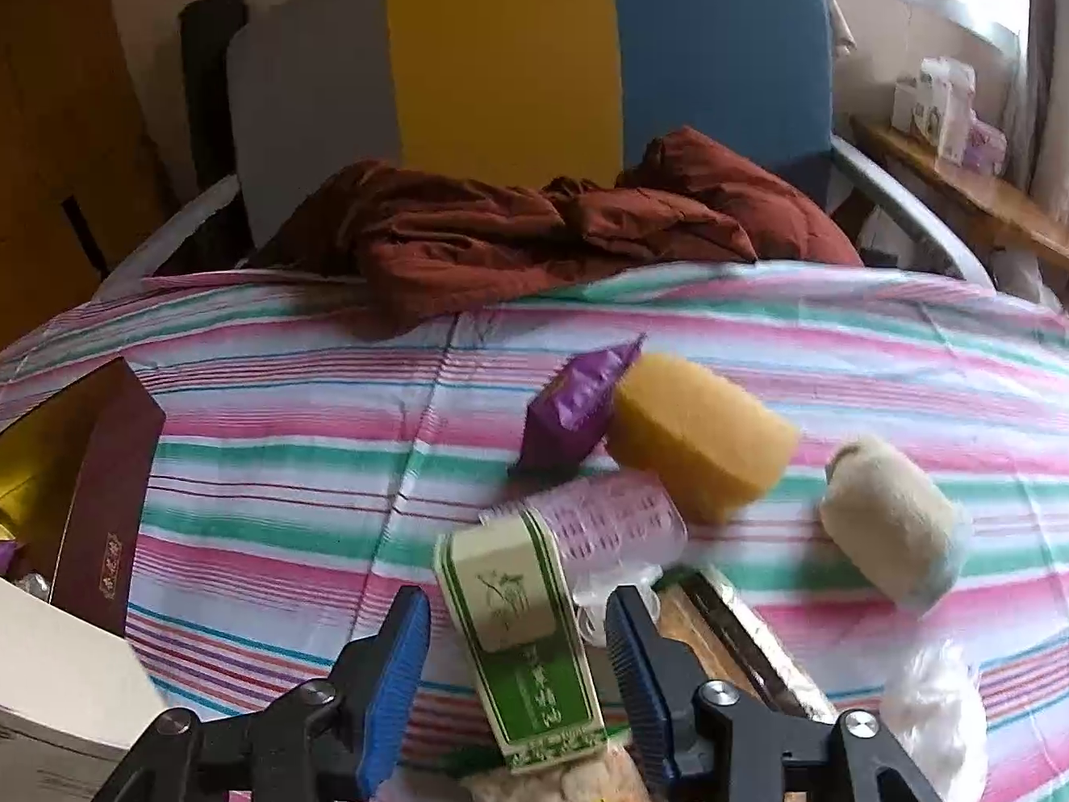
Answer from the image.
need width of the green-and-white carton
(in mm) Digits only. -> 29
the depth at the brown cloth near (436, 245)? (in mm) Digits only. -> 277
